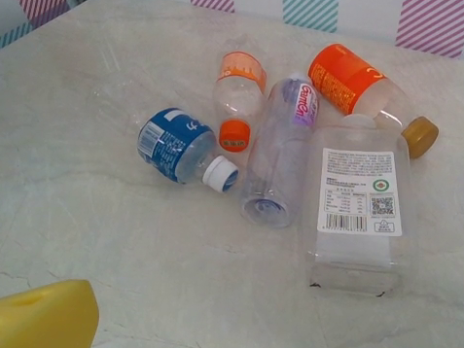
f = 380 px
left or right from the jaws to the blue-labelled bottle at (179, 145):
Left.
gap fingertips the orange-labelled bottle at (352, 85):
32 cm.
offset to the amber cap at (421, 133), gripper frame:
13 cm right; 7 cm down; 26 cm forward.
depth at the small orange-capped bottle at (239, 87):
40 cm.
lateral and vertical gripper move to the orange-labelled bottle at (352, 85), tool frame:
7 cm right; 4 cm down.
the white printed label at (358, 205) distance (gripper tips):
21 cm.
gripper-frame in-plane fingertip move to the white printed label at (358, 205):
6 cm right; 9 cm down.
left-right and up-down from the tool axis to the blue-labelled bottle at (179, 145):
9 cm left; 7 cm down.
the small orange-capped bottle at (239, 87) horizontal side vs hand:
Left.
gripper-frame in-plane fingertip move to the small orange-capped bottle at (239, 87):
4 cm left; 4 cm down.
